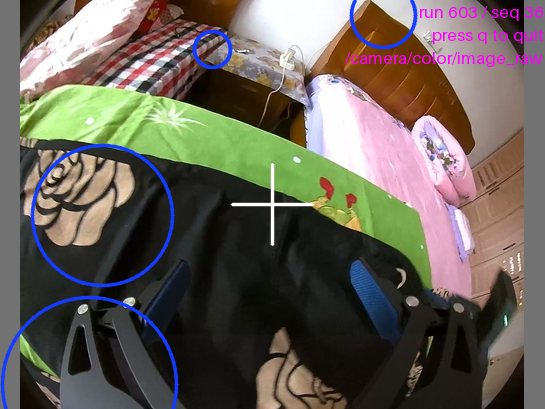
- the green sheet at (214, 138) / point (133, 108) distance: 12 centimeters
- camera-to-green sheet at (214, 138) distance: 20 centimeters
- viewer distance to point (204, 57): 67 centimeters
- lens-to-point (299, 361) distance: 13 centimeters
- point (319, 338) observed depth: 15 centimeters
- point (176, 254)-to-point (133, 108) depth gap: 3 centimeters
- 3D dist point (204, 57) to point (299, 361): 105 centimeters
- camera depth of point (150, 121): 17 centimeters
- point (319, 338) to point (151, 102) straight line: 32 centimeters
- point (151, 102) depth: 18 centimeters
